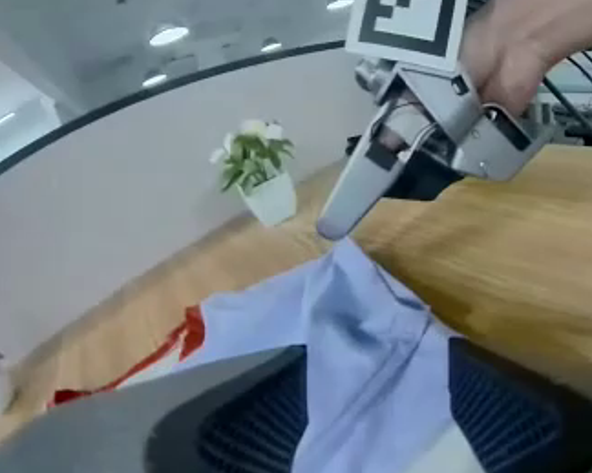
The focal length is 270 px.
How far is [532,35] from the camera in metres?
0.097

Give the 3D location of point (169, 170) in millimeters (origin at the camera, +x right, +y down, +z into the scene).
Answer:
(-203, -99, 431)

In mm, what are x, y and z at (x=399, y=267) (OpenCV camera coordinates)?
(93, 30, 241)

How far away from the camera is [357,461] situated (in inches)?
4.67

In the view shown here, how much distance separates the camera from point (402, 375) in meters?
0.144

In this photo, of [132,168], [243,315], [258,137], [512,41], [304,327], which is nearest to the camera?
[512,41]

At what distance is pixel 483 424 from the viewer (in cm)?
6.7

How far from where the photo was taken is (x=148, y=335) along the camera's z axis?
0.302 metres

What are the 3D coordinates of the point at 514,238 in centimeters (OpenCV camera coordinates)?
(19.8, 0.5, 20.3)

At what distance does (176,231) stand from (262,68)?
1.037 feet

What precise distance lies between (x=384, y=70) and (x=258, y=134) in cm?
23.7

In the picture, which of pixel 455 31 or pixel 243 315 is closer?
pixel 455 31

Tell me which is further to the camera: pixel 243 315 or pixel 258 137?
pixel 258 137

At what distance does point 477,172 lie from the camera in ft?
0.506

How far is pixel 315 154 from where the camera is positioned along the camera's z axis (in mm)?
560

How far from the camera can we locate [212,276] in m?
0.358

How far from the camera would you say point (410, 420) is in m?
0.123

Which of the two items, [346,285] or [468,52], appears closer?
[468,52]

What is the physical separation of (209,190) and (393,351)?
40.4cm

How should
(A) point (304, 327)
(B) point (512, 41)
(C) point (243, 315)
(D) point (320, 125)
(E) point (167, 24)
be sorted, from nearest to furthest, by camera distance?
(B) point (512, 41), (A) point (304, 327), (C) point (243, 315), (D) point (320, 125), (E) point (167, 24)

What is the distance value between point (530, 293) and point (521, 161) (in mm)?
99

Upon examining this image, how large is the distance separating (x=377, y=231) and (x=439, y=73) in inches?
8.01

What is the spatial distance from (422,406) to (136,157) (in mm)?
460
